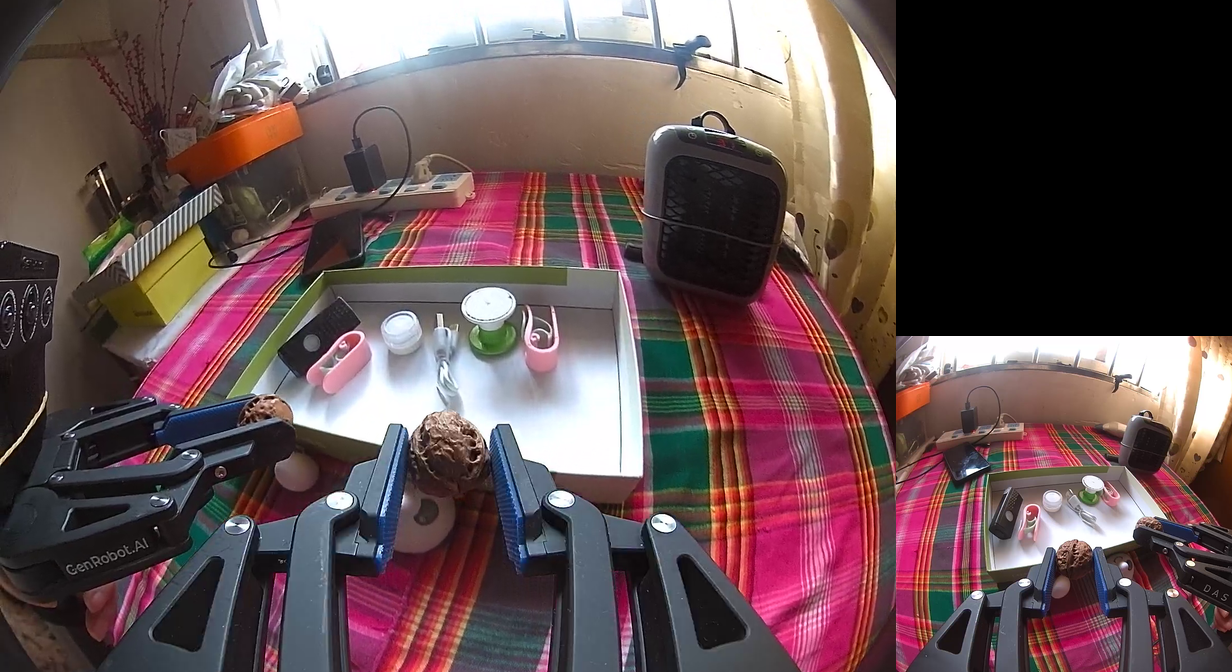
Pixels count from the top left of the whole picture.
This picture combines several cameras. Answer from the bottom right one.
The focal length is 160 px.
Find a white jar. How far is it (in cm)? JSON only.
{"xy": [1052, 501], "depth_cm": 21.2}
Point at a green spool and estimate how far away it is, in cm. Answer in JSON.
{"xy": [1091, 491], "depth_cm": 23.6}
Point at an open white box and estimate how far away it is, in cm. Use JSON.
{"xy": [1136, 501], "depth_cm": 27.0}
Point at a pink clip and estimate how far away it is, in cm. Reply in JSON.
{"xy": [1029, 525], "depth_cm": 19.1}
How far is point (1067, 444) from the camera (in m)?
0.387
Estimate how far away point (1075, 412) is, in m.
0.506
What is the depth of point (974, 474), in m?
0.238
